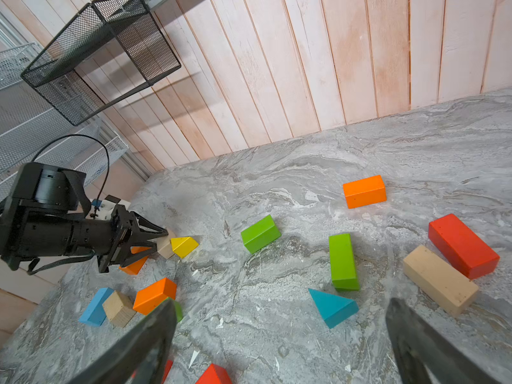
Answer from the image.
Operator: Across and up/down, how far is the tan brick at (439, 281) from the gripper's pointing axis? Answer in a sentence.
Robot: It's 15.7cm to the right and 8.5cm down in the gripper's frame.
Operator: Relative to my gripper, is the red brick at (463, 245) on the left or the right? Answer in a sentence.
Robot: Measured against the claw, the red brick at (463, 245) lies right.
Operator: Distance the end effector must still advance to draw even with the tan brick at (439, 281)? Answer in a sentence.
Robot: The approach depth from the fingertips to the tan brick at (439, 281) is about 9.3cm.
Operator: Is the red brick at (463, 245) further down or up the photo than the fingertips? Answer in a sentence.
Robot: The red brick at (463, 245) is further up in the photo.
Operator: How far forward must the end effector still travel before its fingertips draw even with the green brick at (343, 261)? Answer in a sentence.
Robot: The approach-axis offset between the TCP and the green brick at (343, 261) is 14.2cm.
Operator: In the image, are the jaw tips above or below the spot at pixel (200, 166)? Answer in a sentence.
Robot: In the image, the jaw tips are below the spot at pixel (200, 166).
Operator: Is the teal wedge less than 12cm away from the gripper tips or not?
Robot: No
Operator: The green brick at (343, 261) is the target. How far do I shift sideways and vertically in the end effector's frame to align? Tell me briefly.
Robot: It's 7.5cm to the right and 10.8cm down.
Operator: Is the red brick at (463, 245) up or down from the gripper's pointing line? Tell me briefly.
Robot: You'd move down.
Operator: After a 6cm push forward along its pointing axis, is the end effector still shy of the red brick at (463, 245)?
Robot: Yes
